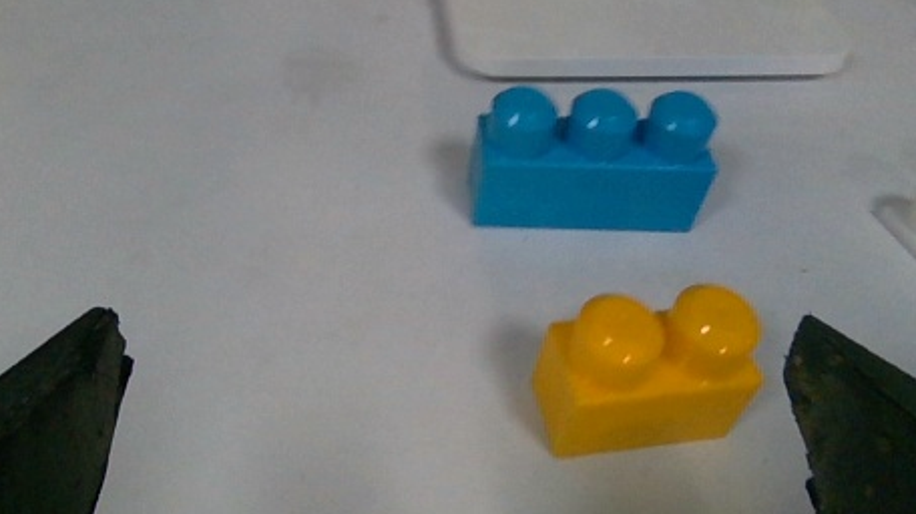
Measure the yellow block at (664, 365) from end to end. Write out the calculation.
Actual span ≈ 7.3 cm
Edges: (532, 381), (750, 356)
Span in pixels = √((750 − 532)² + (381 − 356)²) = 219 px
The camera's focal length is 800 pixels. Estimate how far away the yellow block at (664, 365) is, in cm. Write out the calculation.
Distance = focal length × actual span / span in pixels = 800 × 7.3 / 219 = 26.7 cm
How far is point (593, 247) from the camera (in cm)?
34.9
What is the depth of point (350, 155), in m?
0.388
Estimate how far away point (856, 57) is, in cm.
46.0
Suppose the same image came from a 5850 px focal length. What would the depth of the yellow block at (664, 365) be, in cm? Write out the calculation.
Distance = focal length × actual span / span in pixels = 5850 × 7.3 / 219 = 195.0 cm
